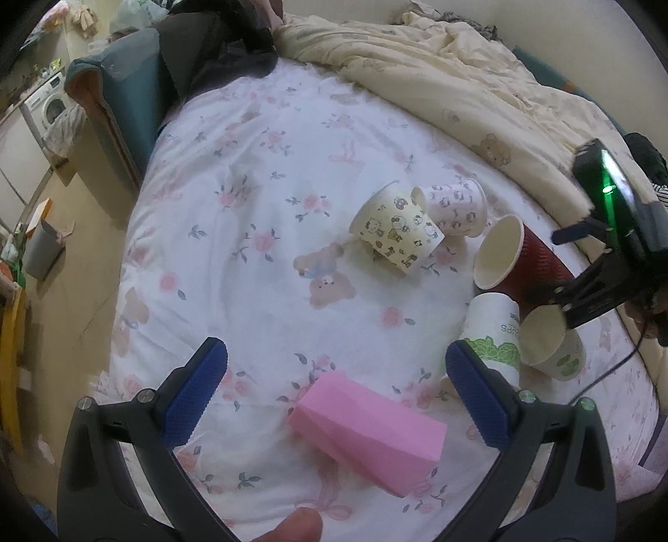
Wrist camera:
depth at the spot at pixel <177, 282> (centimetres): 21
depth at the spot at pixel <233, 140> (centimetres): 31
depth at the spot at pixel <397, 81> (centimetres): 38
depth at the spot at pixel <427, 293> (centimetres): 24
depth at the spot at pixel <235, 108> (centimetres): 35
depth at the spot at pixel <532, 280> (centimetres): 20
